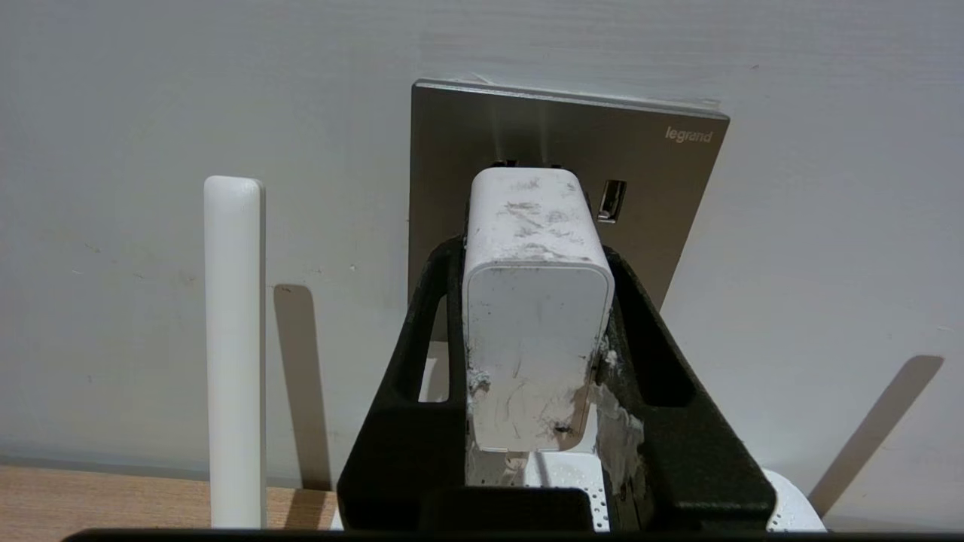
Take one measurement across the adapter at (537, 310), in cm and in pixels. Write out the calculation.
True size: about 3.0 cm
Edges: (462, 310), (610, 310)
Apparent size = 610 - 462 = 148 px
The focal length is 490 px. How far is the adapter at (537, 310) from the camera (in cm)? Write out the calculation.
Distance = focal length * true size / apparent size = 490 * 3.0 / 148 = 9.9 cm
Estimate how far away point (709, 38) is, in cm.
13.4
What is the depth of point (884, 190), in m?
0.15
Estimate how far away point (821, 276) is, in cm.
16.8
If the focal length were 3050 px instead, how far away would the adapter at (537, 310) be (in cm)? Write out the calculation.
Distance = focal length * true size / apparent size = 3050 * 3.0 / 148 = 61.8 cm
